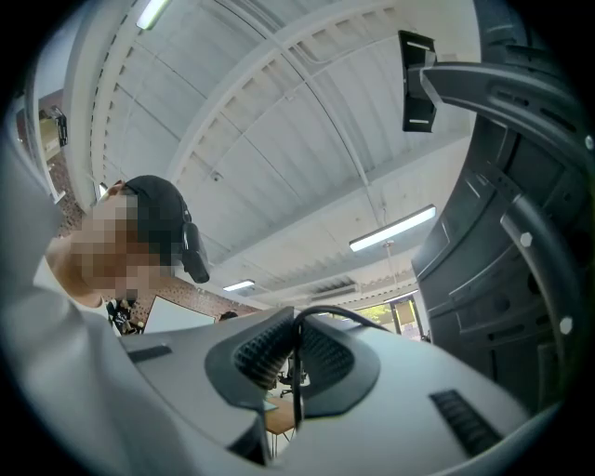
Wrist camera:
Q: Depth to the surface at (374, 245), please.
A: about 2.463 m
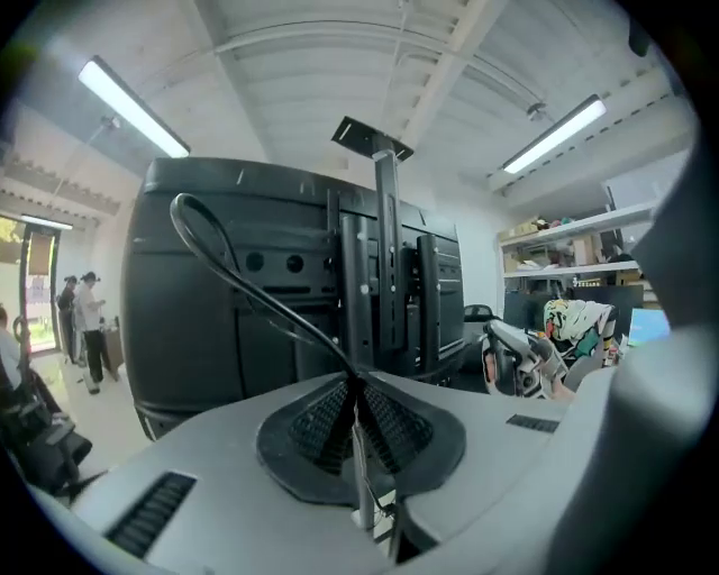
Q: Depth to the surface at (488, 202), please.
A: about 2.140 m
